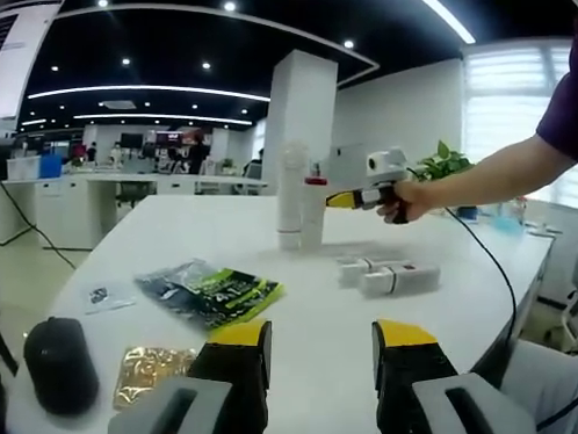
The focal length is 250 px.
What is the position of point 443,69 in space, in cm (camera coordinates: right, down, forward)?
(176.3, -174.0, 206.3)

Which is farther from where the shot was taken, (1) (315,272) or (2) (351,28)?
(2) (351,28)

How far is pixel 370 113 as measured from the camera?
126.96 inches

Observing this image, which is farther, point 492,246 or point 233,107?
point 233,107

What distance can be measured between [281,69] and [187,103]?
3.167 meters

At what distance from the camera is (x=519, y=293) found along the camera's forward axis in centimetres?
23.2

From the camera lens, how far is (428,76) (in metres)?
2.276

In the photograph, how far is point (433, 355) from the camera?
0.224 ft

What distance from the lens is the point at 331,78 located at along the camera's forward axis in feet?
9.649

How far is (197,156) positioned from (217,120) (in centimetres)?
165.8

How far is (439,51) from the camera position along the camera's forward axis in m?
2.029

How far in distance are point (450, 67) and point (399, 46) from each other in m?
0.733

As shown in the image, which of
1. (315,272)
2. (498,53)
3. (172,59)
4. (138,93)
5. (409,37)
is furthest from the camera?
(138,93)

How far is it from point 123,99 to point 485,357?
6.754 m

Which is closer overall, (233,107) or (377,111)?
(377,111)

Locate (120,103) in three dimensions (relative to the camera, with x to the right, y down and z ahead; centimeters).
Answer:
(-430.8, -269.7, 457.0)

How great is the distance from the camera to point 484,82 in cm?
164.1

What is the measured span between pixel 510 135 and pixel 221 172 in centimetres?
369.4

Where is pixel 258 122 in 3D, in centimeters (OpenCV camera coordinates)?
(-70.8, -205.1, 508.6)

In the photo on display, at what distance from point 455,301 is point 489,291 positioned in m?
0.079

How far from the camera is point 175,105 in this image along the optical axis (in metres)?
5.074

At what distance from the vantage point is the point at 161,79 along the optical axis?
380.2 centimetres

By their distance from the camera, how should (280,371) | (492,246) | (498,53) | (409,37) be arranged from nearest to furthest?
(280,371), (492,246), (498,53), (409,37)
